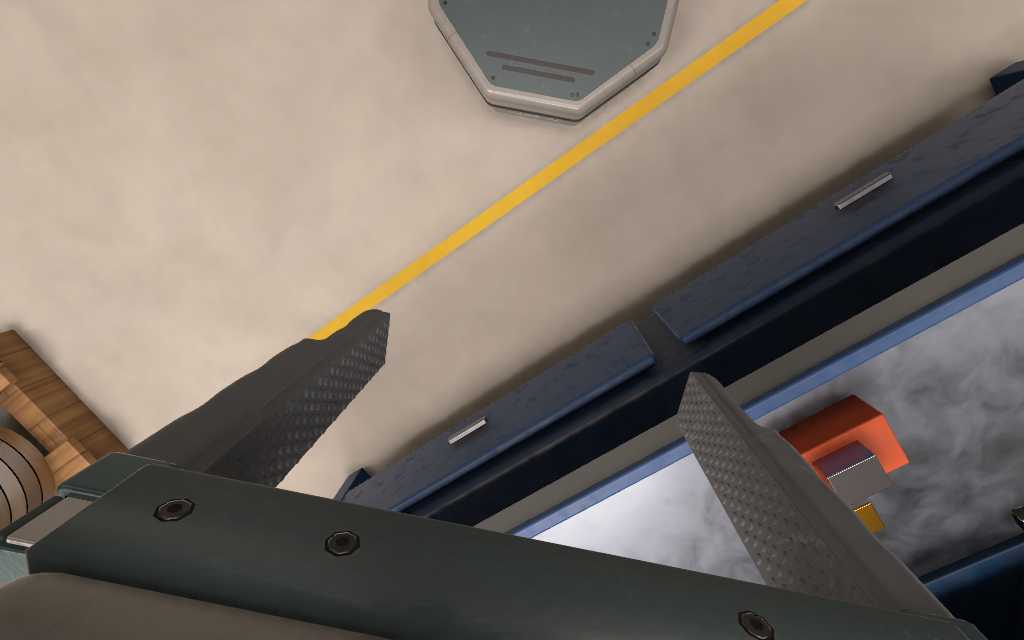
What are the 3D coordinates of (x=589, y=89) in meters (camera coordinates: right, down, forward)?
(0.177, -0.526, 1.094)

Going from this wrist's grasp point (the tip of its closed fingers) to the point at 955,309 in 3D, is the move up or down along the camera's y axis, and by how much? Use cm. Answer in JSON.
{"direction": "up", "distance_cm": 3.3}

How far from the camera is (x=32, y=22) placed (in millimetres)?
1376

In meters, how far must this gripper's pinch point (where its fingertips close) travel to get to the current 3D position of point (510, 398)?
1.111

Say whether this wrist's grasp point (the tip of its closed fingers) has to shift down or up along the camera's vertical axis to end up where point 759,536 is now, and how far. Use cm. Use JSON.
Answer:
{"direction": "down", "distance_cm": 3.9}

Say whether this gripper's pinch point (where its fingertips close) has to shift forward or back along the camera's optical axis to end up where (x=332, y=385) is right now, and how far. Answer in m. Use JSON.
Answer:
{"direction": "back", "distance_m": 0.057}

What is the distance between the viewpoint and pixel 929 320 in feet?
1.923

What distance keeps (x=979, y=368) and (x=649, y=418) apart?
51.7cm

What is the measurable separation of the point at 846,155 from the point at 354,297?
149.9 cm

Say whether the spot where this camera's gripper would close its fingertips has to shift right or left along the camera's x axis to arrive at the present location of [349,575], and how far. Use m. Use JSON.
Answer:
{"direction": "left", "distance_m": 0.031}

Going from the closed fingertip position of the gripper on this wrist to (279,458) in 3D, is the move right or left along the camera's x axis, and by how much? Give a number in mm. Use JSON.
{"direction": "left", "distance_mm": 70}

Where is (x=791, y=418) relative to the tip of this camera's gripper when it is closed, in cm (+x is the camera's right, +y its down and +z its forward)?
(37.0, 11.3, 44.4)

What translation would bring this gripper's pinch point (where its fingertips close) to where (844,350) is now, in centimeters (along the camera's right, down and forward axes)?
(41.6, 1.9, 40.7)

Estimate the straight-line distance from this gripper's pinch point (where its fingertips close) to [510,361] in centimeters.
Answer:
136.1

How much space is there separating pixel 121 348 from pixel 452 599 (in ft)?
6.782

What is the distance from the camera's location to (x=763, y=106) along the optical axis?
131.2 centimetres

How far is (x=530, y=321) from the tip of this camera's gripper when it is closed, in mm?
1316

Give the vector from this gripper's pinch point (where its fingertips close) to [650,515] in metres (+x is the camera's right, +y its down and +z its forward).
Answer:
(0.194, 0.268, 0.500)

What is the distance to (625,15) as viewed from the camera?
3.440 feet

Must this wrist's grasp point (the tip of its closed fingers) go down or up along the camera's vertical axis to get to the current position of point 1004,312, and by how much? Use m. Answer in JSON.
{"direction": "up", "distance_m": 0.030}
